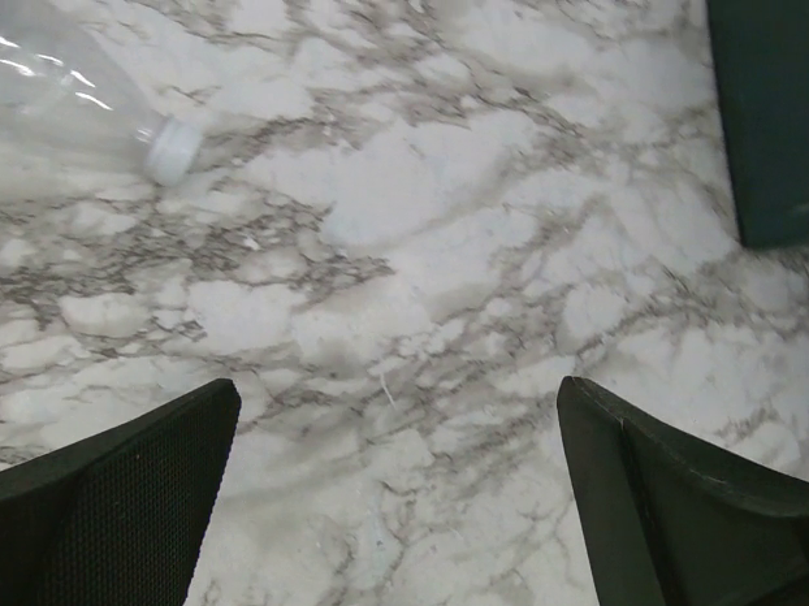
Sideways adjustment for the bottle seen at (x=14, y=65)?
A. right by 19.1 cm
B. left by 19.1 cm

B

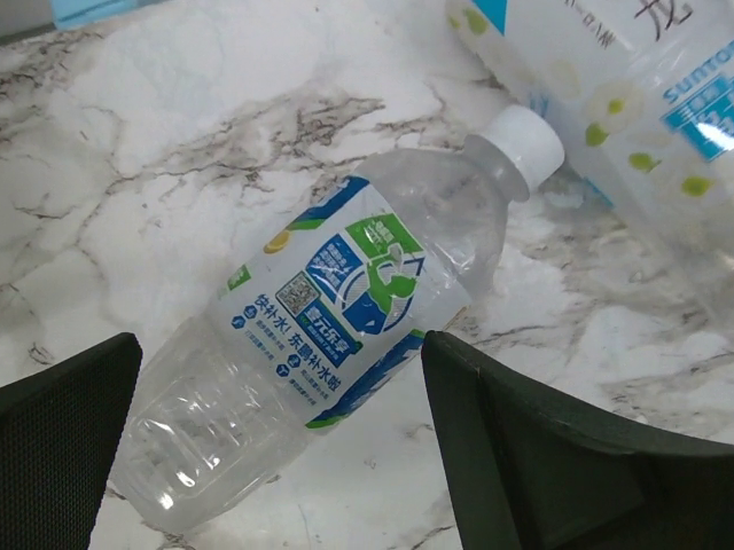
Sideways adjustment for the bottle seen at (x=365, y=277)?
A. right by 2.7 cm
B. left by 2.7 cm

A

